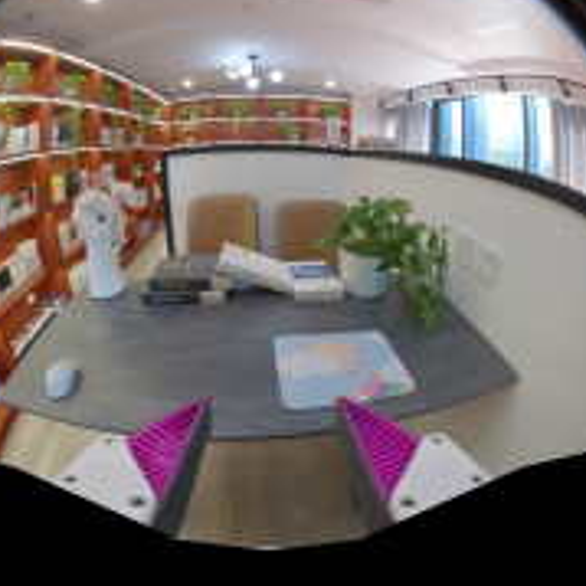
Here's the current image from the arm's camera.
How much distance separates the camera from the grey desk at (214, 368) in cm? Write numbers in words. fifty-two centimetres
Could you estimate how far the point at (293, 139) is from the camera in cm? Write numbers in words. four hundred thirty-five centimetres
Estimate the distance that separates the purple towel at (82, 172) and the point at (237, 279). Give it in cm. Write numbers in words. not visible
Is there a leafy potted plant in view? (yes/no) yes
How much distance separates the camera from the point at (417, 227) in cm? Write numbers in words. seventy centimetres
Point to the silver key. silver key not found
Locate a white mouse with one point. (63, 378)
